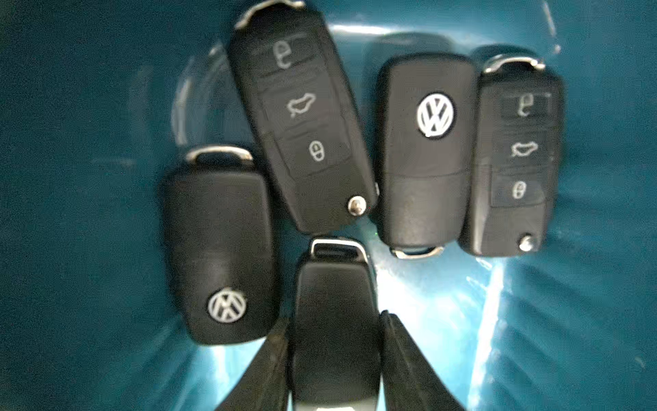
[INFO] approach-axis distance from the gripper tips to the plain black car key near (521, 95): 17mm.
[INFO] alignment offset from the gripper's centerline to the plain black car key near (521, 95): 60mm right, 83mm up.
